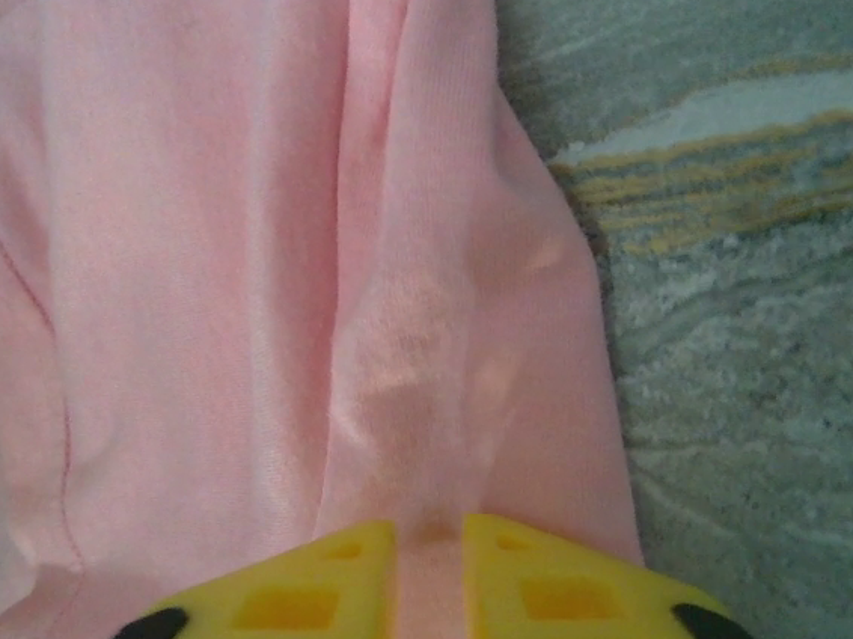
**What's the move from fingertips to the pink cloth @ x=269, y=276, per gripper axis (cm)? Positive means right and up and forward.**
-2.8, +3.5, +2.9

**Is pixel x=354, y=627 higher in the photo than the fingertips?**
no

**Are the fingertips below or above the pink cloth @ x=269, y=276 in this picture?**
below

